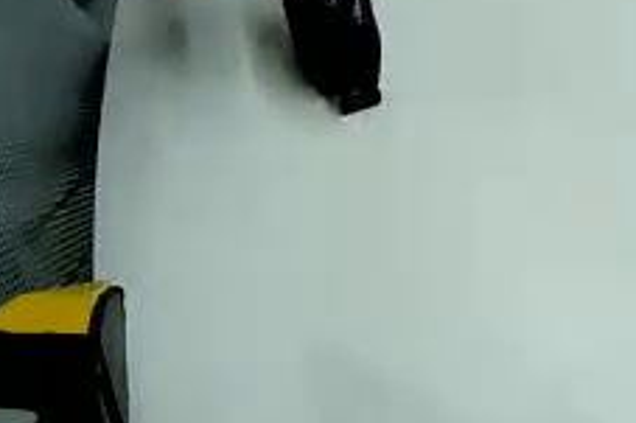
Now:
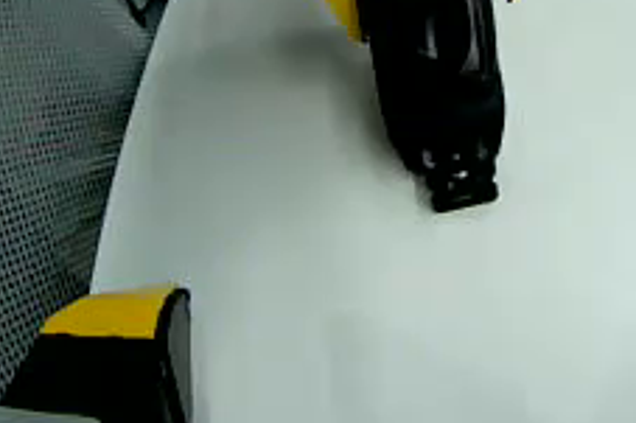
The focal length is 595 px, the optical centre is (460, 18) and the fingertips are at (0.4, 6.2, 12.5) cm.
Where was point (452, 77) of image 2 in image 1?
[346, 23]
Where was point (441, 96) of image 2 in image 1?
[338, 43]
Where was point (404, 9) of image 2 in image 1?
out of view
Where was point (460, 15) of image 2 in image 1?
out of view
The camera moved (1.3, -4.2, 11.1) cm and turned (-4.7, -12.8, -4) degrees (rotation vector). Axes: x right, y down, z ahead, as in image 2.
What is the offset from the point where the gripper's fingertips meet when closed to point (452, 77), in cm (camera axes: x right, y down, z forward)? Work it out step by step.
In image 1: (346, 23)
Lens distortion: small
Without the rotation = (346, 23) rotated by (4.7, 12.8, 4) degrees = (482, -29)
Parallax in y = -29 − 77 = -106 px
Pixels from centre = -29 − 18 = -47 px
Depth = (focal length × move down − pixels from centre × move ahead) / parallax = (595 × (-4.2) − (-47) × 11.1) / (-106) = (-2499 − (-521.7)) / (-106) = -1977.3 / (-106) = 18.7 cm
Right of the camera = (x − centre x) × depth / focal length = (452 − 460) × 18.7 / 595 = -0.3 cm
Down from the camera = (y − centre y) × depth / focal length = (77 − 18) × 18.7 / 595 = 1.9 cm
Offset = (right, down, depth) − fingertips = (-0.3, 1.9, 18.7) − (0.4, 6.2, 12.5) = (-0.7, -4.3, 6.2) cm
Is that point where the fingertips would close? no
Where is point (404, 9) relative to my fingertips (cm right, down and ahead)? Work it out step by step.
In image 1: out of view, so can't triangulate
Depth ≈ 19.1 cm
Right of the camera = (x − centre x) × depth / focal length = (404 − 460) × 19.1 / 595 = -1.8 cm
Down from the camera = (y − centre y) × depth / focal length = (9 − 18) × 19.1 / 595 = -0.3 cm
Offset = (right, down, depth) − fingertips = (-1.8, -0.3, 19.1) − (0.4, 6.2, 12.5) = (-2.2, -6.5, 6.6) cm
Is that point where the fingertips would close? no
